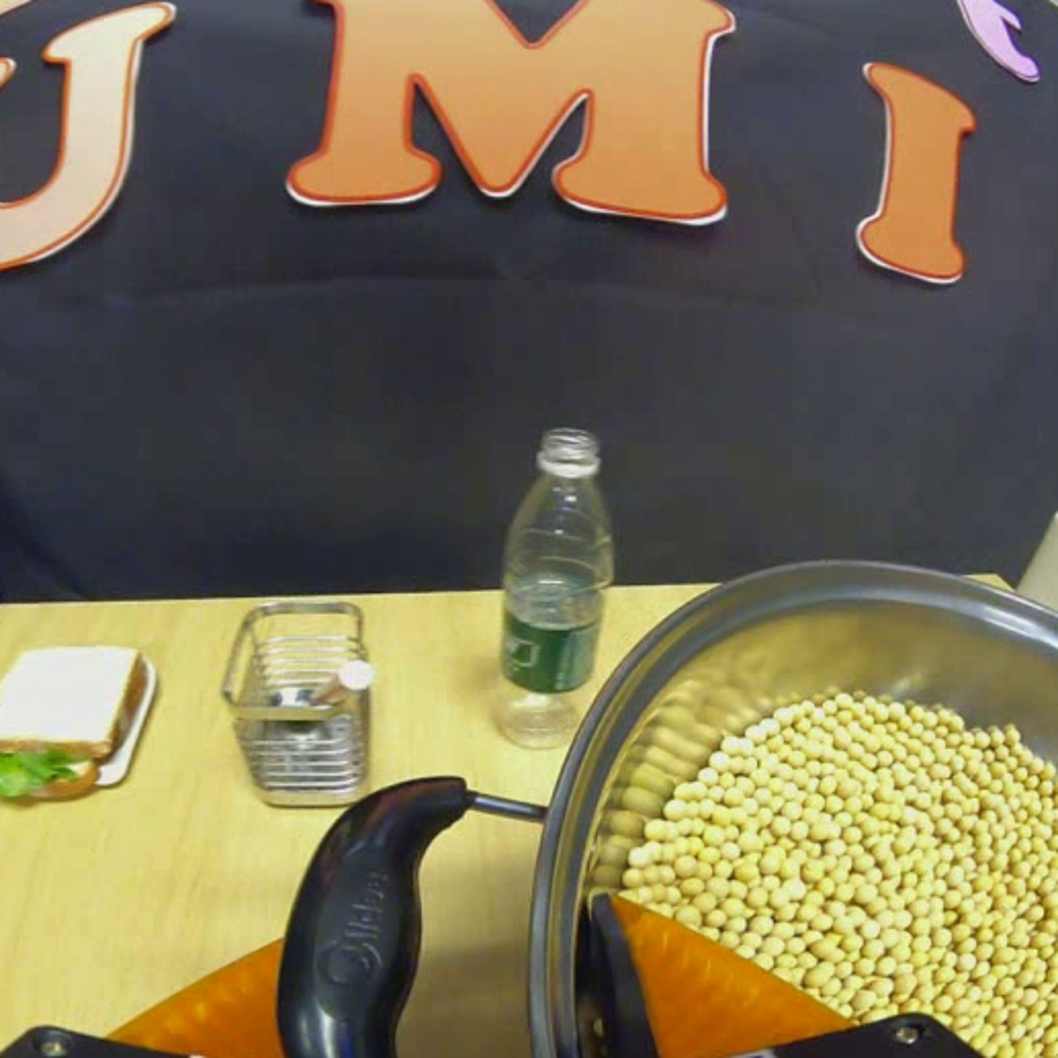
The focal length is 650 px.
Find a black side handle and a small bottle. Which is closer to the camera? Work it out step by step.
Black side handle: at (350, 942), depth ≈ 9.4 cm
Small bottle: at (559, 533), depth ≈ 32.5 cm
Comparison: 9.4 < 32.5
Closer: black side handle
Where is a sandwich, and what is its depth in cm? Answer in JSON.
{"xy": [60, 711], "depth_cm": 36.8}
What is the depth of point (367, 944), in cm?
9.4
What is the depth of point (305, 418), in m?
0.55
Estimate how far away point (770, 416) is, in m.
0.56
